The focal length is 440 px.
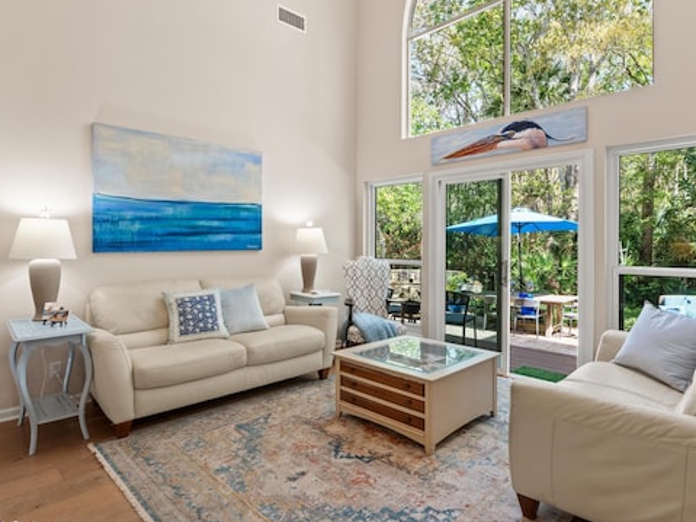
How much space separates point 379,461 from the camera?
250cm

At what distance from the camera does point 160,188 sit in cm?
381

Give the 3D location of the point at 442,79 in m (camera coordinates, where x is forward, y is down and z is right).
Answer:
(4.68, -2.00, 1.04)

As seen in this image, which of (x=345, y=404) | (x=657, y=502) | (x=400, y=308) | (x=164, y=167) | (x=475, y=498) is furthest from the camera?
(x=400, y=308)

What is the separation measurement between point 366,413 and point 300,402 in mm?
704

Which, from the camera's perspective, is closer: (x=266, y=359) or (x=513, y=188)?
(x=266, y=359)

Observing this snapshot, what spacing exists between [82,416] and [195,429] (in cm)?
68

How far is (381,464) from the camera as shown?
247cm

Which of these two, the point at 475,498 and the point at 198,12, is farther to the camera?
the point at 198,12

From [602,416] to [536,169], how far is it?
8.93ft

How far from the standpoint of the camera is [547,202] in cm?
392

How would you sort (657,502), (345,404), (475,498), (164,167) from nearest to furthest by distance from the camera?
(657,502) → (475,498) → (345,404) → (164,167)

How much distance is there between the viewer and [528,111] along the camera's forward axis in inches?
153

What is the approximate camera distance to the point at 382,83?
5.10 meters

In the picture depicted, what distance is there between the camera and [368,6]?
17.2 ft

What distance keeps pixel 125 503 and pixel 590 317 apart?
341 centimetres

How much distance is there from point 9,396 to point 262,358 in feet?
5.72

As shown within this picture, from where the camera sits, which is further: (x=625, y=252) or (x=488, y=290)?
(x=488, y=290)

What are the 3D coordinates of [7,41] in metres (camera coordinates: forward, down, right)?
(3.05, -1.53, -2.37)

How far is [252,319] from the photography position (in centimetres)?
375

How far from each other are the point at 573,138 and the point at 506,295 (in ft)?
5.00

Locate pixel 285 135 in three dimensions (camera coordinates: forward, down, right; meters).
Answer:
(4.70, -1.36, -0.67)

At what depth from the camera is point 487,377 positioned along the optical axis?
2999 millimetres
